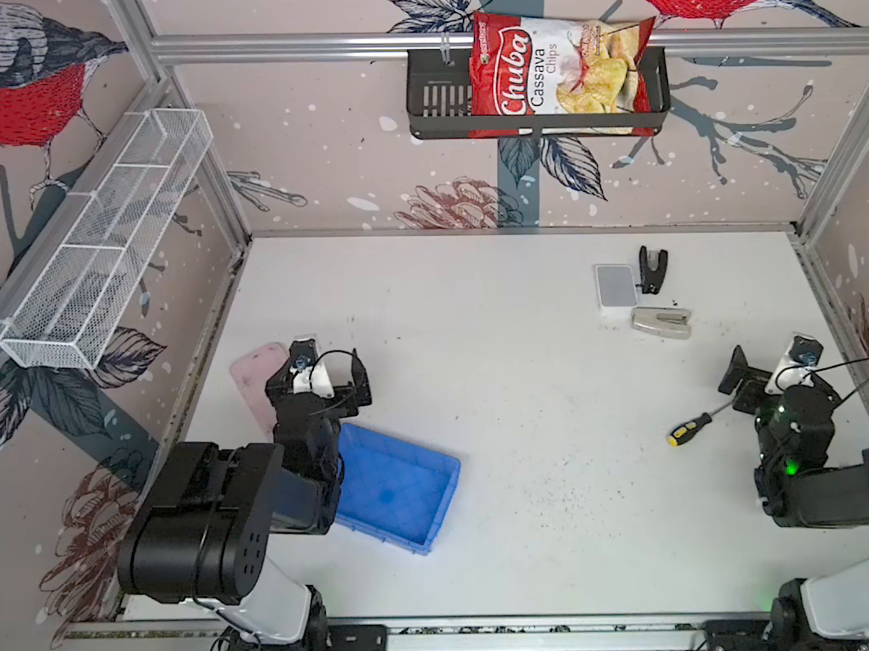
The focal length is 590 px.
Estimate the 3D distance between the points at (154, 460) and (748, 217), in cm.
120.7
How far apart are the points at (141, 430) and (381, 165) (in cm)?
61.2
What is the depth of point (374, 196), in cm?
121.2
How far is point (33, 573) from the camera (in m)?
0.74
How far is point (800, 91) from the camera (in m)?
1.04
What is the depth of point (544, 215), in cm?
125.8
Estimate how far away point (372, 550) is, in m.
0.84
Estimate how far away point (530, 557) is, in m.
0.83
